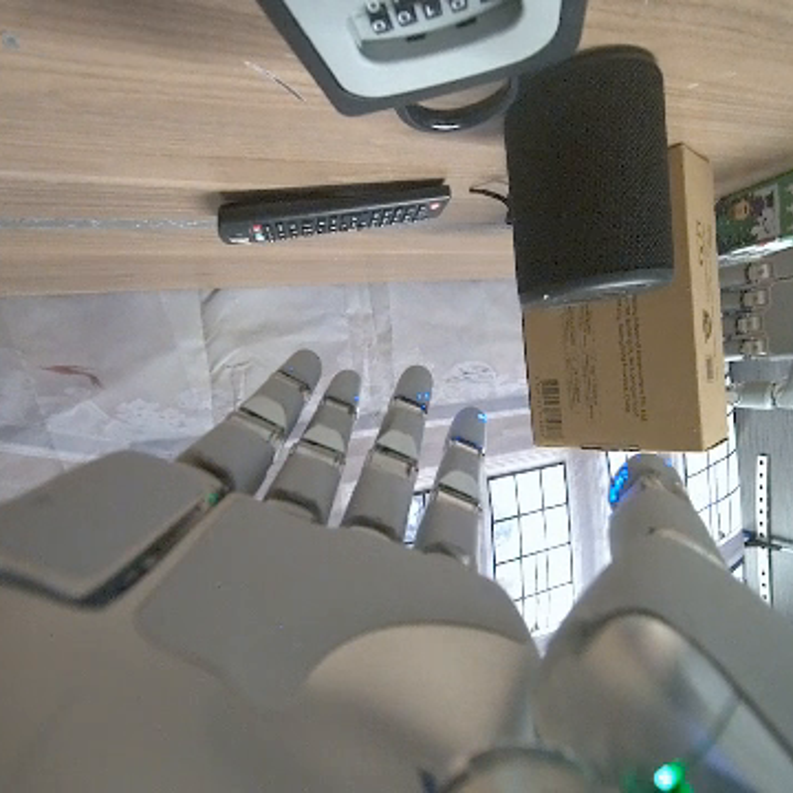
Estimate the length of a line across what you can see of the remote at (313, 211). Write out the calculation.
Real size ≈ 16.7 cm
Opposite edges: (218, 225), (449, 193)
Apparent size = √((449 − 218)² + (225 − 193)²) = 233 px
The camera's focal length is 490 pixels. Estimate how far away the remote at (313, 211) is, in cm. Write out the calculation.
Depth = focal length × real size ÷ apparent size = 490 × 16.7 ÷ 233 = 35.1 cm
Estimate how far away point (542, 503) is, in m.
0.854
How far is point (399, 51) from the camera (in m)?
0.146
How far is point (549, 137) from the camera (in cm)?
24.2
